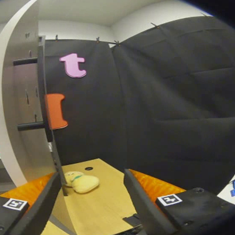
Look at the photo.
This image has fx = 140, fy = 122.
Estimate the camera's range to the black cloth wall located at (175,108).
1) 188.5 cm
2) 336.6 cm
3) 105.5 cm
3) 105.5 cm

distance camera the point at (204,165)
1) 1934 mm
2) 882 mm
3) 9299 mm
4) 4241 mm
2) 882 mm

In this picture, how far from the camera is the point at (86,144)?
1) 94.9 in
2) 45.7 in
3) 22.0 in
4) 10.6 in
2) 45.7 in

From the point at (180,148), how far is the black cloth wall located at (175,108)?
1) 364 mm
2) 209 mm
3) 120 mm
1) 364 mm

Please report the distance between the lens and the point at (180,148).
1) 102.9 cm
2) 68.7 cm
1) 102.9 cm

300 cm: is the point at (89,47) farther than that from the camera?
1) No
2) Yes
1) No

